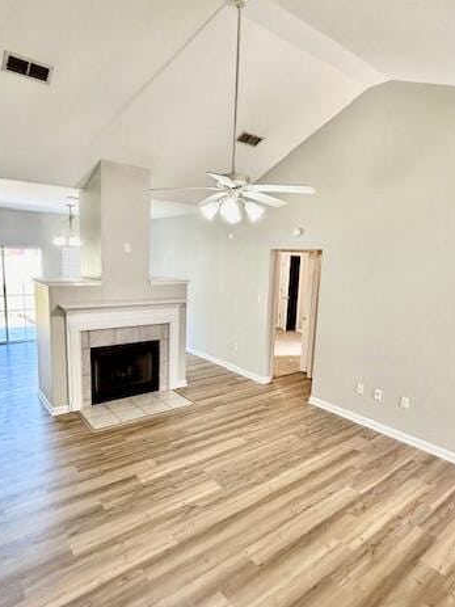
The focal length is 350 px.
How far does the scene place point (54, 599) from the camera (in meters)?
1.98

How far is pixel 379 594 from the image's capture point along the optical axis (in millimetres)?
2132

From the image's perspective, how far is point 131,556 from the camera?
2305 millimetres

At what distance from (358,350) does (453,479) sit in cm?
164

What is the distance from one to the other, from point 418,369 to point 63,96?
4.46 m

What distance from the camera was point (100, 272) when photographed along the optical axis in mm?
4606

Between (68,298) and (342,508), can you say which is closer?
(342,508)

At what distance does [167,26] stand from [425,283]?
3.40 metres

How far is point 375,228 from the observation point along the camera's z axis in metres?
4.29

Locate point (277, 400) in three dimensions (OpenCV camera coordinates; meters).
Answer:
(0.72, 1.43, 5.15)

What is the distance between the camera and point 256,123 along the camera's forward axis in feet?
14.0

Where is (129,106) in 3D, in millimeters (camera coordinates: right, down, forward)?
(-981, -1945, 3533)

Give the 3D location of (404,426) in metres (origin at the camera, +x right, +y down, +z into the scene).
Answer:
(2.02, 1.42, 4.07)

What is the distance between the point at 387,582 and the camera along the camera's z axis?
87.3 inches

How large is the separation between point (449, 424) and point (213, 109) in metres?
4.17

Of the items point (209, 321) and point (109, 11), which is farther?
point (209, 321)

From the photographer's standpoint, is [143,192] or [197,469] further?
[143,192]

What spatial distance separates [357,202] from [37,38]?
3.58m

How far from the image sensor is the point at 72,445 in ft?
12.1

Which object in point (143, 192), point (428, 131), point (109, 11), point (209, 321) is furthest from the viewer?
point (209, 321)

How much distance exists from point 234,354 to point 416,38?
498 cm

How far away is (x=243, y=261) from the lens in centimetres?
606

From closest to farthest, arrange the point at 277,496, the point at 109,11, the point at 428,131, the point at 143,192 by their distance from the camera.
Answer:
the point at 109,11
the point at 277,496
the point at 428,131
the point at 143,192
